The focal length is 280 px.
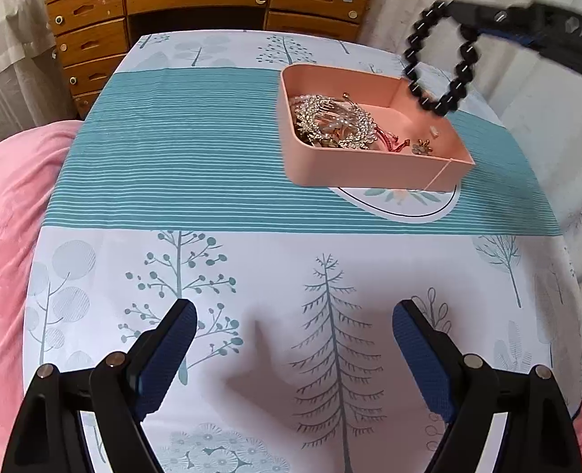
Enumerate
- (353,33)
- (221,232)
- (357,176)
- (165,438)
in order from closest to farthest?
(165,438)
(221,232)
(357,176)
(353,33)

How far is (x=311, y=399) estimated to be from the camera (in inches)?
6.14

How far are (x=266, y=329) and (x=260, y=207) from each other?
0.092 metres

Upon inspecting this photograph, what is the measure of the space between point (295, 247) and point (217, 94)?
19.5cm

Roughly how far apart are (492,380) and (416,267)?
16.0 cm

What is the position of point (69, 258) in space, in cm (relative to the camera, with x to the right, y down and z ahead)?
(-17.2, 1.8, 16.4)

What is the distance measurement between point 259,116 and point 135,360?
248 mm

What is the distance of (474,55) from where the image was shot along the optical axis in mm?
121

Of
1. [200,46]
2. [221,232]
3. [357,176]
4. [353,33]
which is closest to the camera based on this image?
[221,232]

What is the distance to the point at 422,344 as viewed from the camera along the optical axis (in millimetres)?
83

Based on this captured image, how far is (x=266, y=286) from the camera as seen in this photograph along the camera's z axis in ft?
0.608

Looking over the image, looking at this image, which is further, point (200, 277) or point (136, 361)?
point (200, 277)

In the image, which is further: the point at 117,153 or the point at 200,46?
the point at 200,46

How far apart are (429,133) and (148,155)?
11.69 inches

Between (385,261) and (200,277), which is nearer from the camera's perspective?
(200,277)

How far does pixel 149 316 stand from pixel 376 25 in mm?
985

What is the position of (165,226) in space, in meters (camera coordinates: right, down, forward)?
(-0.093, -0.007, 0.191)

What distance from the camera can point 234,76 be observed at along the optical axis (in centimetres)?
28.8

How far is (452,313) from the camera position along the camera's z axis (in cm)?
19.7

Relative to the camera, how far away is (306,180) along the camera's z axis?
8.68 inches

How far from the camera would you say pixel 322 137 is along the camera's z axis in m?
0.214

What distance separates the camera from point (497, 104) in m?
0.421

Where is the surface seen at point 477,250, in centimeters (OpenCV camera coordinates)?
(18.8, 1.5, 23.2)
